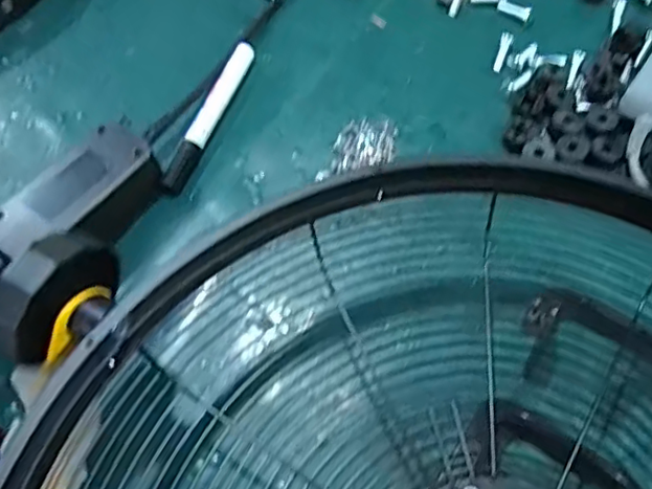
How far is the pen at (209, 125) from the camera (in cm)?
51.6
